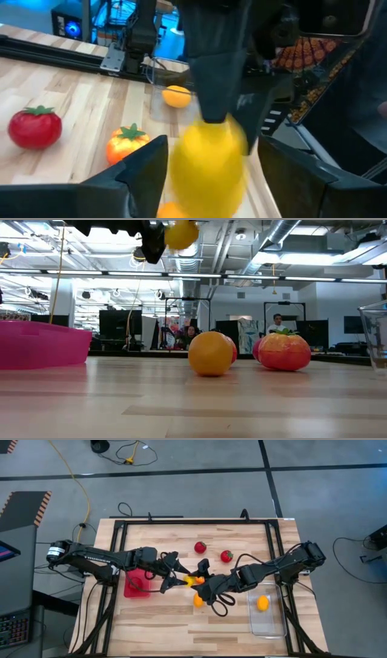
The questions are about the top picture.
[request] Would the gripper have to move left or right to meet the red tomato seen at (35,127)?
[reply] Left!
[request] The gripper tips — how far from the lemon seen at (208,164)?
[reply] Something like 1.0 cm.
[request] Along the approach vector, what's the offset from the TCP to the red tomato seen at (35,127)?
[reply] 17.5 cm along the approach axis.
